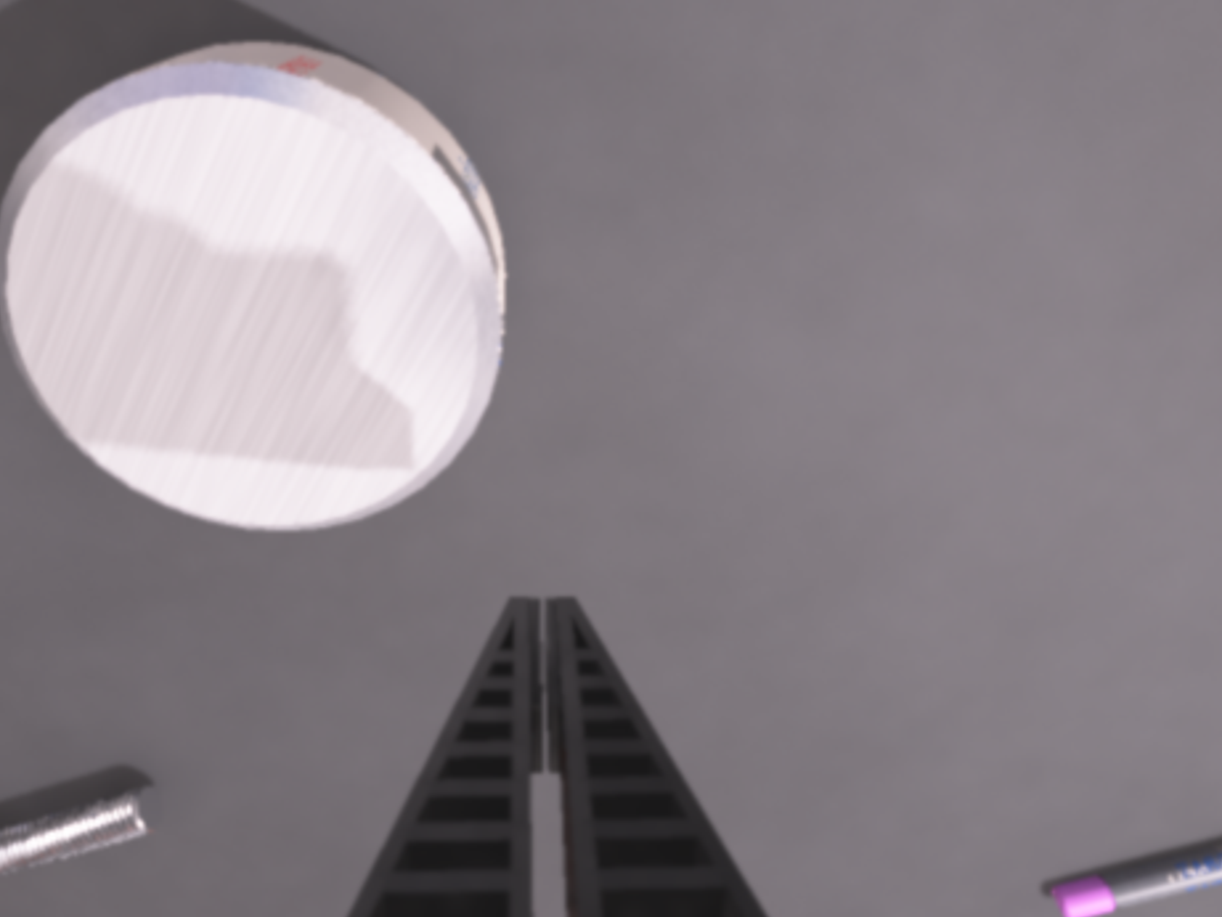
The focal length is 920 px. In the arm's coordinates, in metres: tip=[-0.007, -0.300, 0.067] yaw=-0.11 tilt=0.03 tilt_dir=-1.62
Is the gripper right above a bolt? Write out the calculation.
Bolt: at (22, 846)
Going straight down, the gripper lands at: (534, 399)
Gap right in the image ≈ -0.138 m
Gap up in the image ≈ -0.126 m
Image right, in the arm's axes = (cos(yaw), sin(yaw)) = (cos(-0.11), sin(-0.11)) = (0.994, -0.110)
Image up, in the arm's axes = (-sin(yaw), cos(yaw)) = (0.110, 0.994)
Move = gap right · image right + gap up · image up = -0.138 · (0.994, -0.110) + (-0.126) · (0.110, 0.994) = (-0.151, -0.110) m
Goal = tip + move = (-0.007, -0.300) + (-0.151, -0.110) = (-0.158, -0.410) m
Length of the move = √((-0.151)² + (-0.110)²) = 0.187 m
Lined up (within 0.02 m)? 0.187 ≥ 0.02, so no
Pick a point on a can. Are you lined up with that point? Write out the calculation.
Can: at (255, 284)
Going straight down, the gripper lands at: (534, 399)
Gap right in the image ≈ -0.046 m
Gap up in the image ≈ 0.039 m
Image right, in the arm's axes = (cos(yaw), sin(yaw)) = (cos(-0.11), sin(-0.11)) = (0.994, -0.110)
Image up, in the arm's axes = (-sin(yaw), cos(yaw)) = (0.110, 0.994)
Move = gap right · image right + gap up · image up = -0.046 · (0.994, -0.110) + 0.039 · (0.110, 0.994) = (-0.041, 0.044) m
Goal = tip + move = (-0.007, -0.300) + (-0.041, 0.044) = (-0.048, -0.256) m
Length of the move = √((-0.041)² + 0.044²) = 0.060 m
Lined up (within 0.02 m)? 0.060 ≥ 0.02, so no
